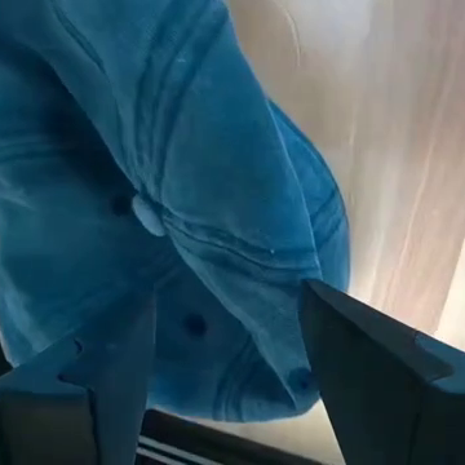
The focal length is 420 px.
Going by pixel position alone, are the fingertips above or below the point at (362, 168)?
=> below
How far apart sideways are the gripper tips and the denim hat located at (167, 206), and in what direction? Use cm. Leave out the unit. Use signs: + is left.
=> 1.9
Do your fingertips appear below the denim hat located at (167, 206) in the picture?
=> yes
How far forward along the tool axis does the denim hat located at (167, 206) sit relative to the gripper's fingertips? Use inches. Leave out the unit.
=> 0.9
